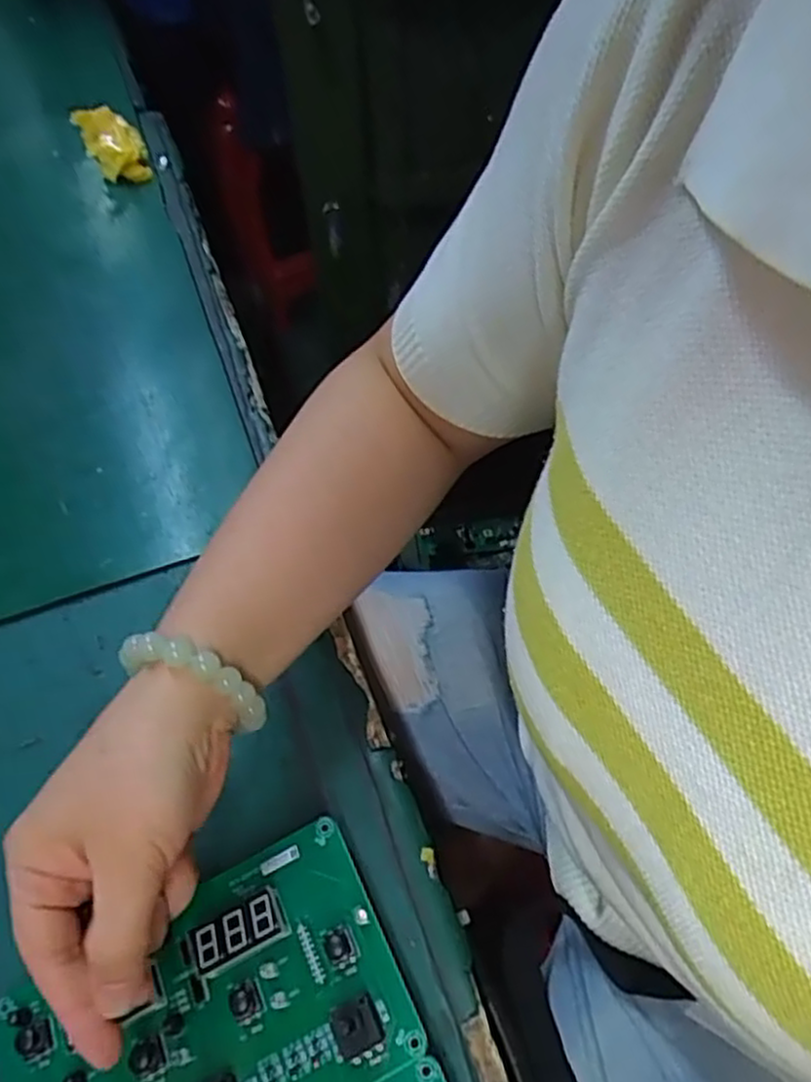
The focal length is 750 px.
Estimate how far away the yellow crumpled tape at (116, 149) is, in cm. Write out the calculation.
Edge pixels: (96, 107), (134, 184)
Physical span ≈ 8.0 cm
Span in the image = √((134 − 96)² + (184 − 107)²) = 86 px
Depth = focal length × physical span ÷ span in the image = 750 × 8.0 ÷ 86 = 69.8 cm
